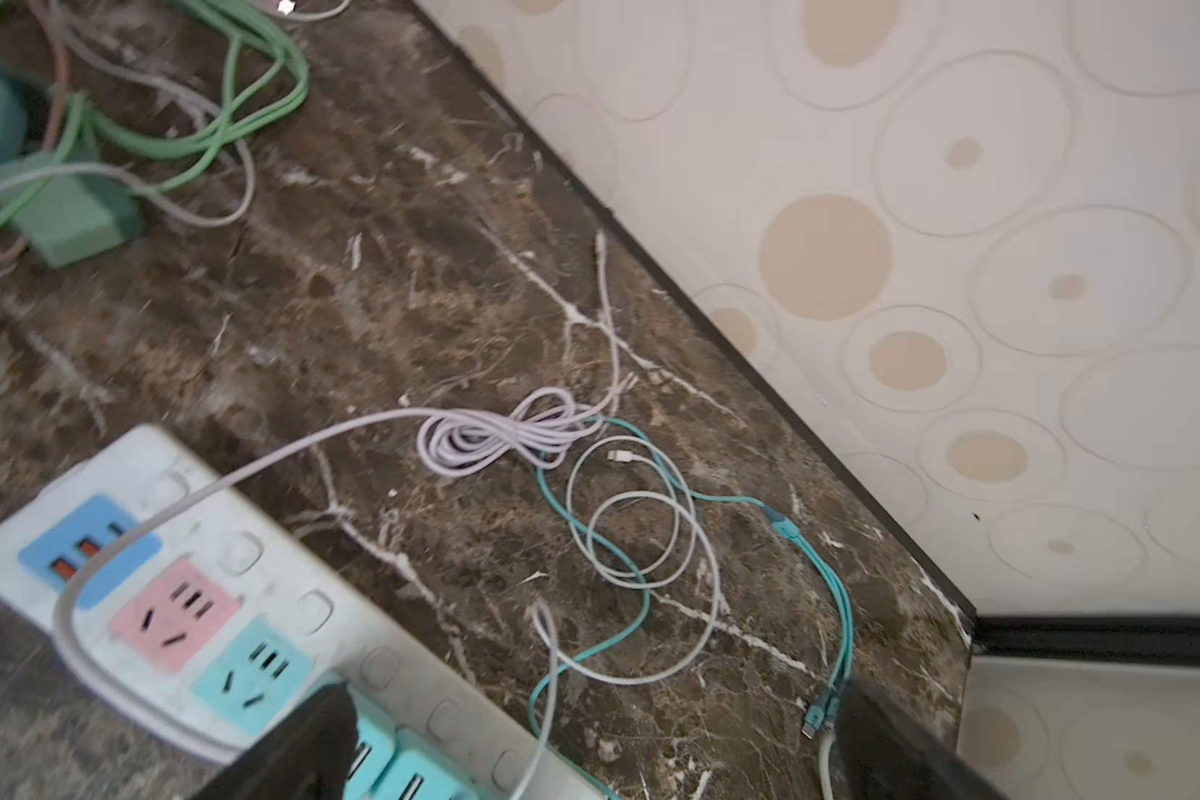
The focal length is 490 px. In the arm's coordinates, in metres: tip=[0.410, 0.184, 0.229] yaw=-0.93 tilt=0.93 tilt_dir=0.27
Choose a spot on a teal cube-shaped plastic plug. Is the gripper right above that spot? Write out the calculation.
Teal cube-shaped plastic plug: pixel (425, 798)
Going straight down, the gripper lands at: (433, 664)
Error right in the image ≈ -0.006 m
Error up in the image ≈ -0.044 m
Image right, in the arm's axes = (cos(yaw), sin(yaw)) = (cos(-0.93), sin(-0.93)) = (0.598, -0.802)
Image up, in the arm's axes = (-sin(yaw), cos(yaw)) = (0.802, 0.598)
Move = error right × image right + error up × image up = -0.006 × (0.598, -0.802) + (-0.044) × (0.802, 0.598) = (-0.039, -0.021) m
New position = tip + move = (0.410, 0.184) + (-0.039, -0.021) = (0.371, 0.163) m
Length of the move = √((-0.039)² + (-0.021)²) = 0.044 m
Lined up (within 0.02 m)? 0.044 ≥ 0.02, so no
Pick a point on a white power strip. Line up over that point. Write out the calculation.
White power strip: pixel (285, 589)
Going straight down, the gripper lands at: (433, 664)
Error right in the image ≈ -0.072 m
Error up in the image ≈ 0.032 m
Image right, in the arm's axes = (cos(yaw), sin(yaw)) = (cos(-0.93), sin(-0.93)) = (0.598, -0.802)
Image up, in the arm's axes = (-sin(yaw), cos(yaw)) = (0.802, 0.598)
Move = error right × image right + error up × image up = -0.072 × (0.598, -0.802) + 0.032 × (0.802, 0.598) = (-0.017, 0.077) m
New position = tip + move = (0.410, 0.184) + (-0.017, 0.077) = (0.393, 0.261) m
Length of the move = √((-0.017)² + 0.077²) = 0.079 m
Lined up already (within 0.02 m)? 0.079 ≥ 0.02, so no
